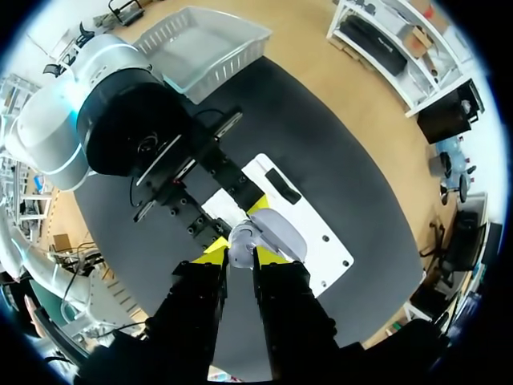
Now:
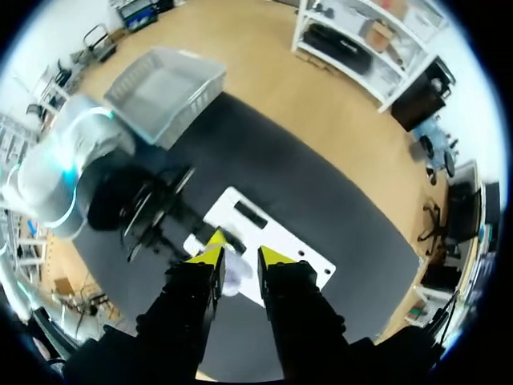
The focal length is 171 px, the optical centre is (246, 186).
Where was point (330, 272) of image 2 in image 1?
[348, 264]
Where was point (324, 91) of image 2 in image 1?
[355, 82]
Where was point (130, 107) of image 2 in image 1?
[158, 59]
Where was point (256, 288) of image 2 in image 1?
hidden
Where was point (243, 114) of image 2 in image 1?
[284, 81]
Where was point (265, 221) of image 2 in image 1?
[298, 196]
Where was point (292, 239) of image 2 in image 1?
[320, 222]
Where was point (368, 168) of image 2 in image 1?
[386, 168]
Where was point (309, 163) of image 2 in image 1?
[346, 145]
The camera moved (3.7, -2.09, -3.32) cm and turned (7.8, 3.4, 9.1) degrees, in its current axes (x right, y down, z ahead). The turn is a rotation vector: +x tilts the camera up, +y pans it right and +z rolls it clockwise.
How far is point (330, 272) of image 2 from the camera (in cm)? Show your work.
In image 1: (348, 264)
Lens distortion: too large to triangulate
Depth ≈ 30.3 cm
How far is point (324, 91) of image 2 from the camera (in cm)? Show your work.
In image 1: (355, 82)
Lens distortion: too large to triangulate
Depth ≈ 129.4 cm
